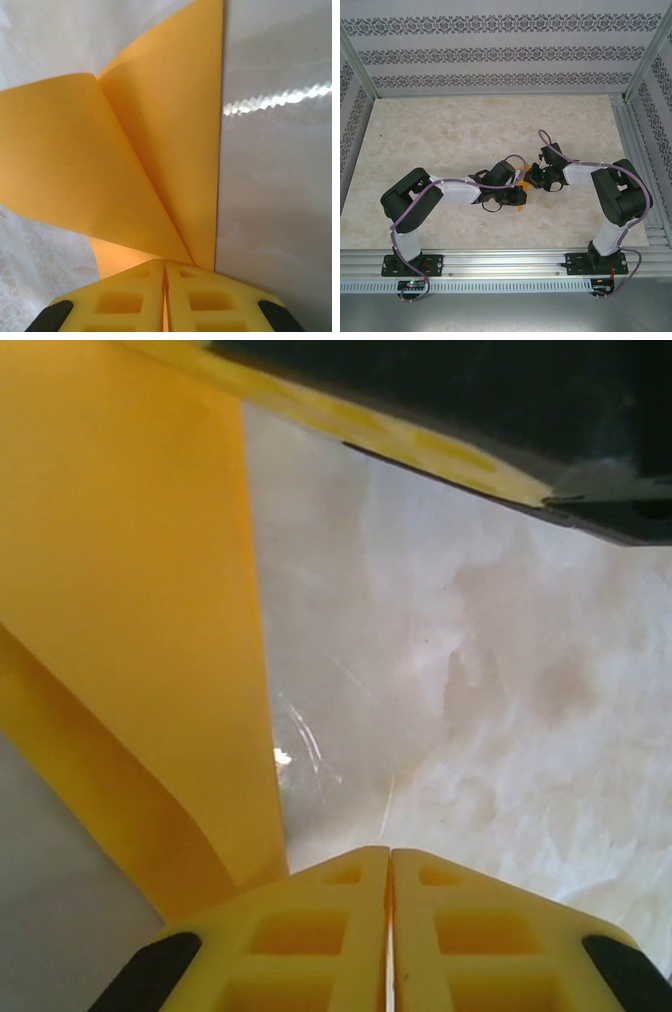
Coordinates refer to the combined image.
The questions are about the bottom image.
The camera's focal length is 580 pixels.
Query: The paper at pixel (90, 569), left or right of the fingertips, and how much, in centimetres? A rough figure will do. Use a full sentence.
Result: The off-center distance of the paper at pixel (90, 569) from the gripper centerline is 4 centimetres to the left.
